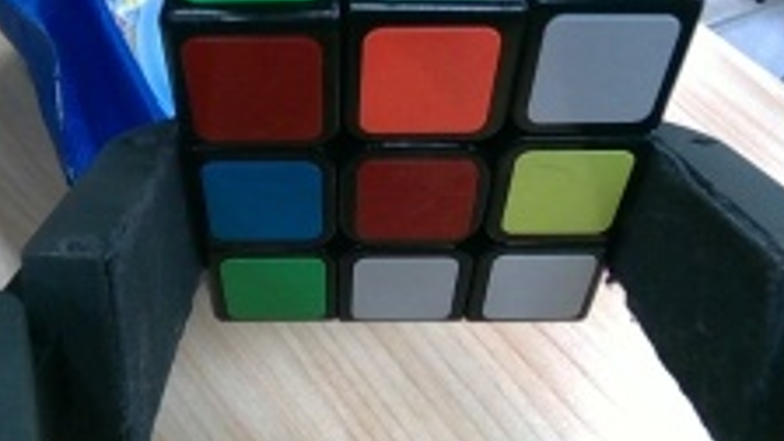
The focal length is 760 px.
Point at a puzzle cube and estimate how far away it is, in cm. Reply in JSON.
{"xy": [400, 82], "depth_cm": 8.1}
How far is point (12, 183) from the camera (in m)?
0.202
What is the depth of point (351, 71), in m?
0.080
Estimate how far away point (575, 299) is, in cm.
10.3
